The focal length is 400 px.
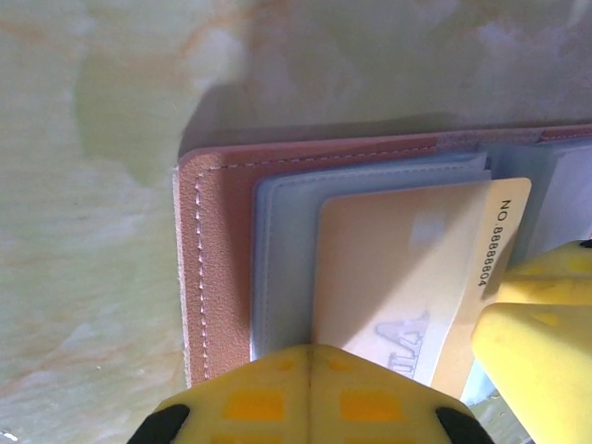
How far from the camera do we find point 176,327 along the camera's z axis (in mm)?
82

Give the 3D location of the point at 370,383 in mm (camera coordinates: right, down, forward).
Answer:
(14, 29, 72)

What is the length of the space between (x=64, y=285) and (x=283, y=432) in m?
0.043

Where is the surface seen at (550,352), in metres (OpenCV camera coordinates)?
(0.054, 0.027, 0.082)

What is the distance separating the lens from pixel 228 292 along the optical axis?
0.080 metres

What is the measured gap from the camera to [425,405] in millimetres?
64

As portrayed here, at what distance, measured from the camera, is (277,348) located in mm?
89

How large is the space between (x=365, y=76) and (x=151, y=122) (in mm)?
42

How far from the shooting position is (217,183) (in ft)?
0.228

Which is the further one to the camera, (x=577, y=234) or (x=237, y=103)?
(x=577, y=234)

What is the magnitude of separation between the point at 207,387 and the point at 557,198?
0.106 m

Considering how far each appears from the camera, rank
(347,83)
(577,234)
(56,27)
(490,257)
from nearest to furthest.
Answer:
(56,27), (347,83), (490,257), (577,234)

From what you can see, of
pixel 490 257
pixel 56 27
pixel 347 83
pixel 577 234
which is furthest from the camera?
pixel 577 234

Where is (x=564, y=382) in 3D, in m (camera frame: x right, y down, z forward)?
(0.055, 0.033, 0.079)

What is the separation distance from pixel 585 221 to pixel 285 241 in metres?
0.111

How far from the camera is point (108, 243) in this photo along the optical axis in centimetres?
6.7

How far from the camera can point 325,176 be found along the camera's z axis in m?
0.075

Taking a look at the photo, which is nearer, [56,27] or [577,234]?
[56,27]

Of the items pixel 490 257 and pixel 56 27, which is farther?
pixel 490 257

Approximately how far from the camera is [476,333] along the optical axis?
0.101m

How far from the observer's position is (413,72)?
8.3cm

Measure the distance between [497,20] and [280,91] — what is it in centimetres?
5.6

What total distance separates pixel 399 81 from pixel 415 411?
0.206 ft
